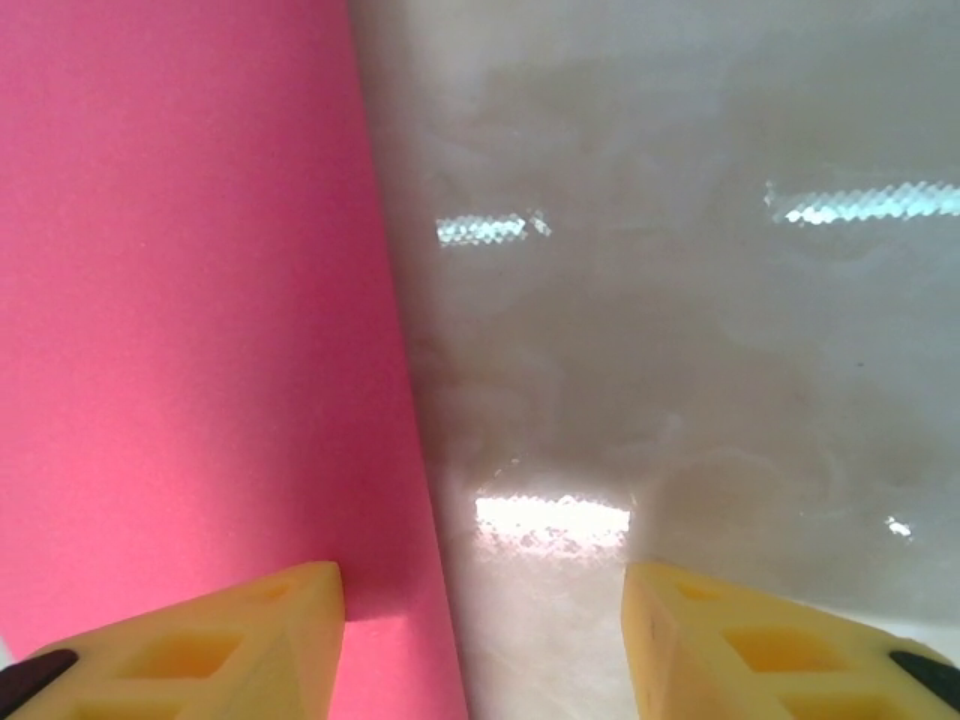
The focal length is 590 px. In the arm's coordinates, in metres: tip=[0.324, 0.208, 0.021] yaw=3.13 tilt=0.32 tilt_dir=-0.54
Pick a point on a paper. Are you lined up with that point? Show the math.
Paper: pixel (180, 302)
Spot straight below the gripper: (502, 547)
Gap right in the picture: about -0.044 m
Gap up in the picture: about 0.045 m
Picture right, in the arm's axes = (cos(yaw), sin(yaw)) = (cos(3.13), sin(3.13)) = (-1.000, 0.012)
Picture up, in the arm's axes = (-sin(yaw), cos(yaw)) = (-0.012, -1.000)
Move = gap right * picture right + gap up * picture up = -0.044 * (-1.000, 0.012) + 0.045 * (-0.012, -1.000) = (0.043, -0.046) m
New position = tip + move = (0.324, 0.208) + (0.043, -0.046) = (0.367, 0.162) m
Length of the move = sqrt(0.043^2 + (-0.046)^2) = 0.063 m
Lined up (within 0.02 m)? 0.063 >= 0.02, so no
